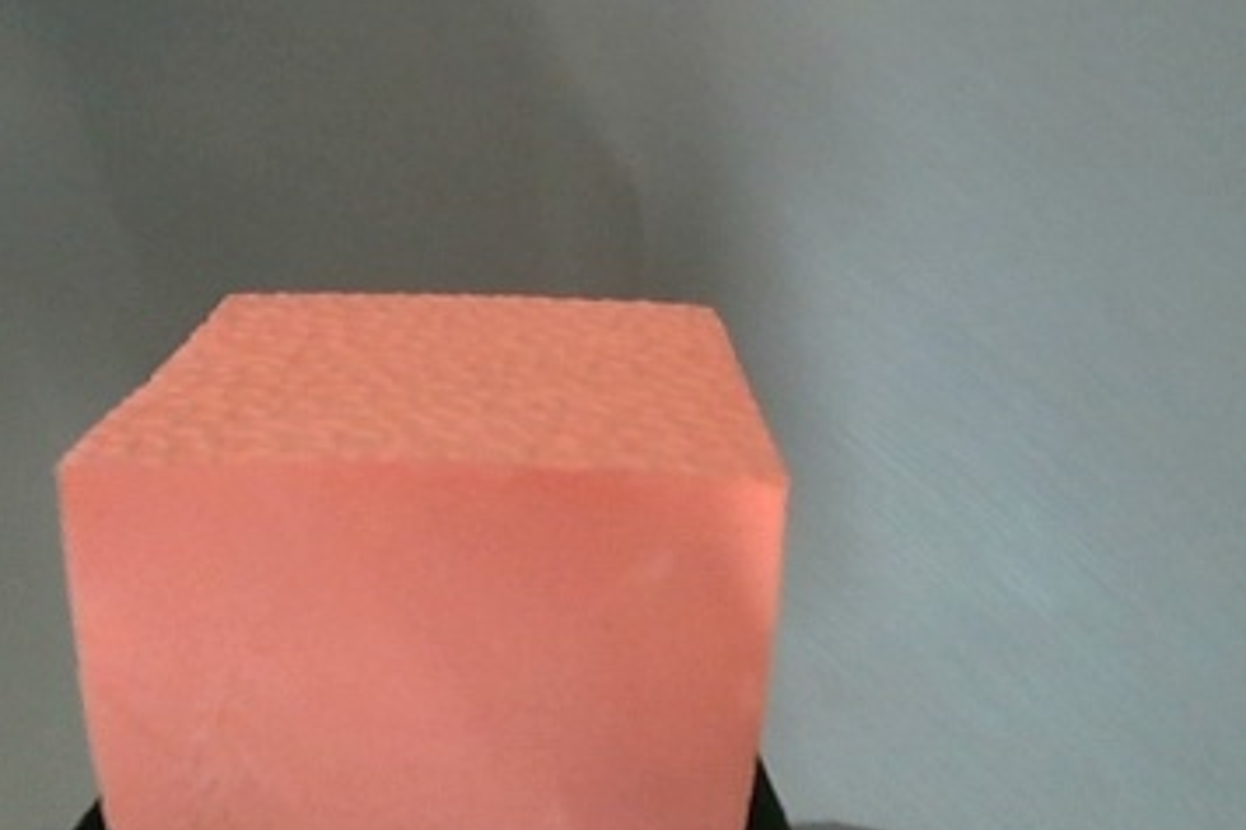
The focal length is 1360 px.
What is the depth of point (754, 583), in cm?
10.7
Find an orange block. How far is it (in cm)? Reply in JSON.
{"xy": [428, 565], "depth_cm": 10.6}
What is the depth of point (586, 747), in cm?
11.0
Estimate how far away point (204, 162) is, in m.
0.208
